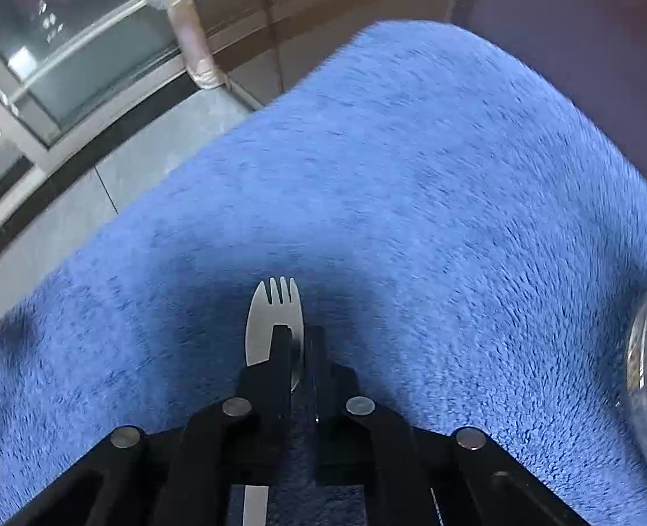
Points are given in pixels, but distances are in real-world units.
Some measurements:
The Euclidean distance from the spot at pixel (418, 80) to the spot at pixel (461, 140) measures 1.7 in.
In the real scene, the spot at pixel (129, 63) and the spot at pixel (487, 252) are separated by 37.0 in, point to point.
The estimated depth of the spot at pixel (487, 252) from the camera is 5.4 in.
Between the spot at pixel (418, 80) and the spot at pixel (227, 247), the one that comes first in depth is the spot at pixel (227, 247).
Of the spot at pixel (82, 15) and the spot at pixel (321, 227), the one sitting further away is the spot at pixel (82, 15).
